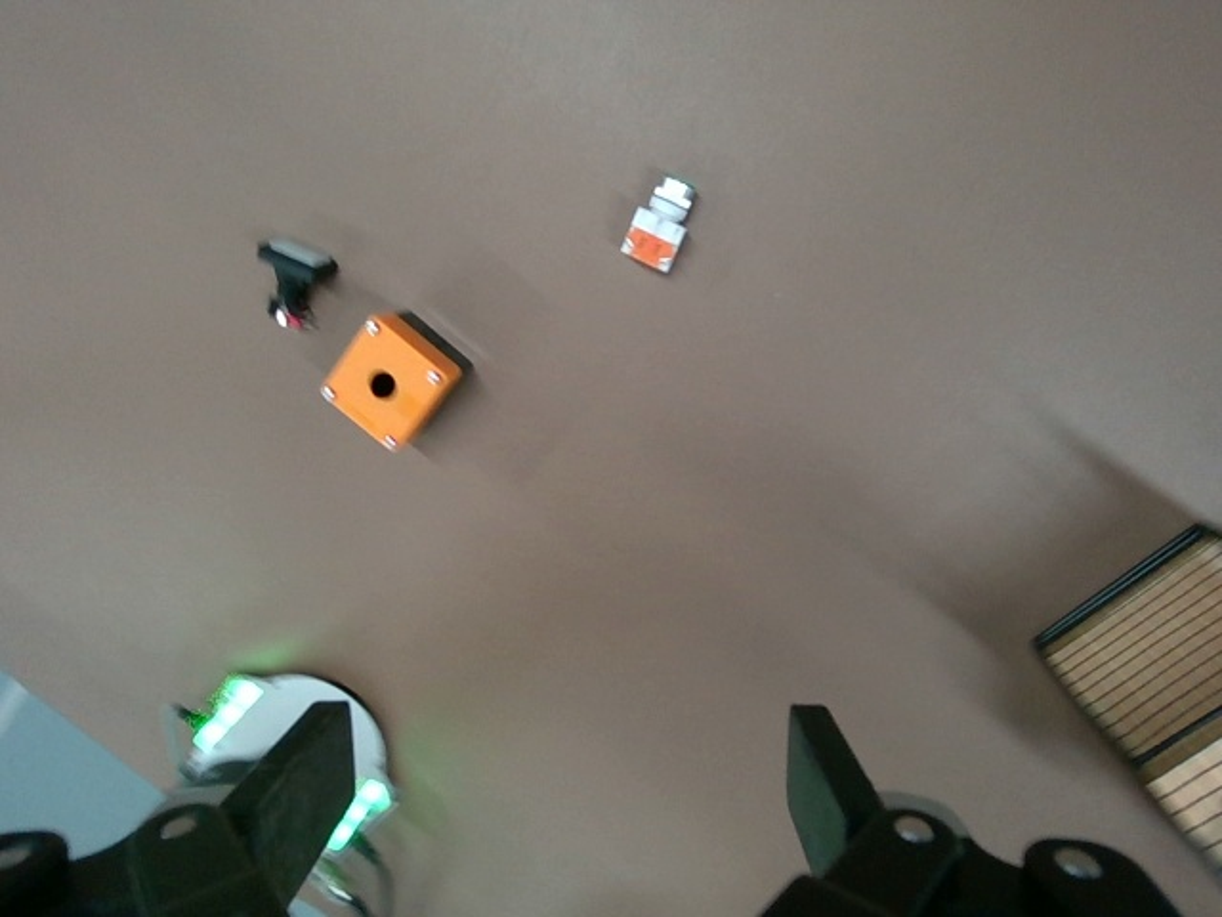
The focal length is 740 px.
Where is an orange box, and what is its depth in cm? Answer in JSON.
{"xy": [396, 371], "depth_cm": 55.0}
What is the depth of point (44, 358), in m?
0.66
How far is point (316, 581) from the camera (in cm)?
68.4
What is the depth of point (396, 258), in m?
0.59
